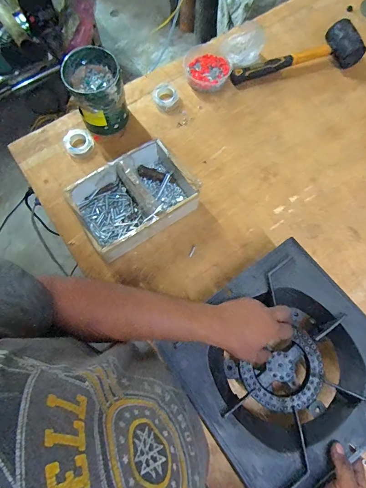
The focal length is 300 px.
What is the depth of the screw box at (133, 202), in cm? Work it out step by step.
Edge pixels: (84, 233), (184, 171)
Real size ~ 23.2 cm
Apparent size = sqrt((184 - 84)**2 + (233 - 171)**2) = 118 px
Depth = focal length * real size / apparent size = 300 * 23.2 / 118 = 59.0 cm
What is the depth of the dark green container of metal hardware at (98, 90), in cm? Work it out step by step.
Edge pixels: (78, 47), (119, 131)
Real size ~ 19.9 cm
Apparent size = sqrt((119 - 78)**2 + (131 - 47)**2) = 93 px
Depth = focal length * real size / apparent size = 300 * 19.9 / 93 = 64.2 cm
